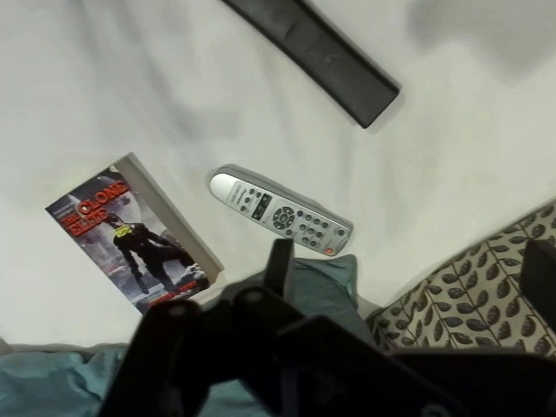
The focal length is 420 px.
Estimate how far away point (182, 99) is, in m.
0.440
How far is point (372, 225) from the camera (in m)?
0.494
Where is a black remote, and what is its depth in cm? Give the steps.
Pixel: (324, 64)
Edges: (296, 63), (330, 25)
Apparent span = sqrt((330 - 296)^2 + (63 - 25)^2) = 51 px
Actual span: about 4.7 cm
Distance from the camera = focal length * actual span / apparent span = 420 * 4.7 / 51 = 38.7 cm
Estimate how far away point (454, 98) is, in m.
0.434
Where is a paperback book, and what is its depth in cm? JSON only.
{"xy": [132, 237], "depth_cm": 47.6}
